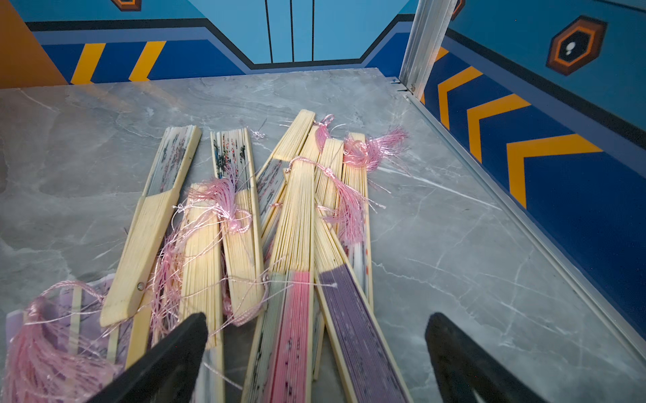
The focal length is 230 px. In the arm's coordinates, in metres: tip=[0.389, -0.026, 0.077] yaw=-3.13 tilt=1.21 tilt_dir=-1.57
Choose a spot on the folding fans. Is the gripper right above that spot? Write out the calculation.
Folding fans: at (297, 243)
Going straight down, the gripper lands at: (316, 348)
Offset right in the picture ≈ -0.014 m
Offset up in the picture ≈ 0.059 m
Picture right, in the arm's axes = (cos(yaw), sin(yaw)) = (cos(-3.13), sin(-3.13)) = (-1.000, -0.012)
Picture up, in the arm's axes = (-sin(yaw), cos(yaw)) = (0.012, -1.000)
Move = offset right × picture right + offset up × picture up = -0.014 × (-1.000, -0.012) + 0.059 × (0.012, -1.000) = (0.015, -0.059) m
New position = tip + move = (0.389, -0.026) + (0.015, -0.059) = (0.404, -0.085) m
Length of the move = √(0.015² + (-0.059)²) = 0.061 m
Lined up (within 0.02 m)? 0.061 ≥ 0.02, so no
